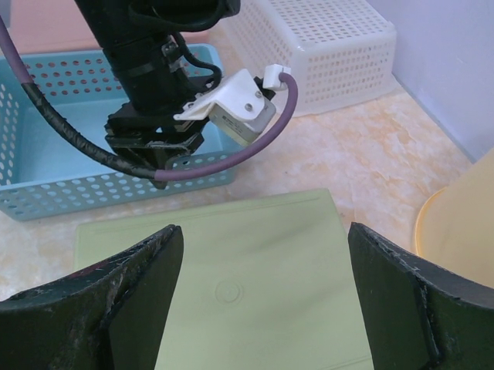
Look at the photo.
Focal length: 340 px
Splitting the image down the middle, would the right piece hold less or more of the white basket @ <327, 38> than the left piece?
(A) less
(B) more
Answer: B
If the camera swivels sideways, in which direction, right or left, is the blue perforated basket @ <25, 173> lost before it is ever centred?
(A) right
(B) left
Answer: A
